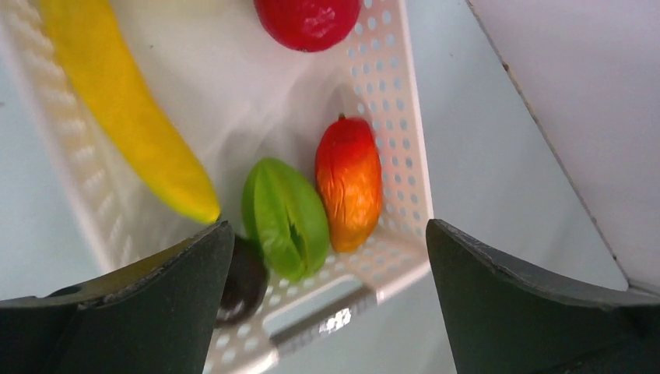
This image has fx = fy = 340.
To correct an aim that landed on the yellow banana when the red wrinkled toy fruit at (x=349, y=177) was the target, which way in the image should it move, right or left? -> right
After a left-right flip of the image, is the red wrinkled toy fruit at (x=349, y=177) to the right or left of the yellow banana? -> left
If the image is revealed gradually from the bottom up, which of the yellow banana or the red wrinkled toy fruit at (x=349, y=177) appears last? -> the yellow banana
